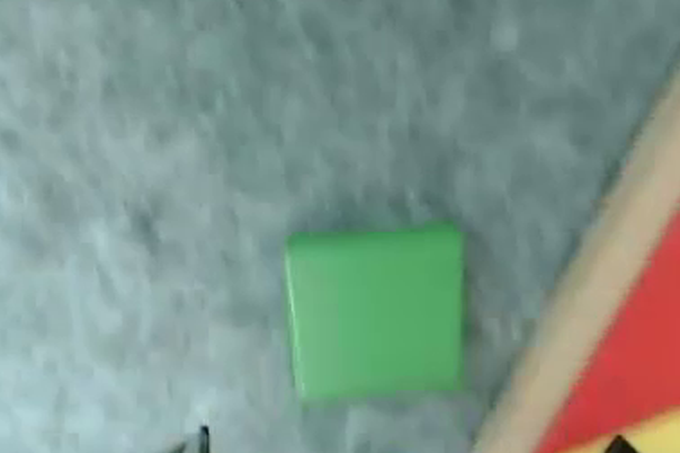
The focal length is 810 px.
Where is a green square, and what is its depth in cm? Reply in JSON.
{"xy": [376, 310], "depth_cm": 15.8}
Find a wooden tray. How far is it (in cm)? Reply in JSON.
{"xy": [630, 204], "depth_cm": 14.9}
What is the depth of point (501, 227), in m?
0.161
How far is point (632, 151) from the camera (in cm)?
15.2
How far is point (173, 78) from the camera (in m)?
0.145
